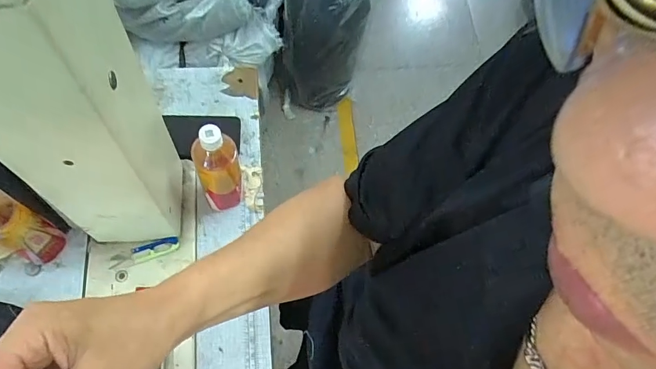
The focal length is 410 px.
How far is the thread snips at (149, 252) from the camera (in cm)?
67.2
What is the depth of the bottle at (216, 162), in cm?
62.0
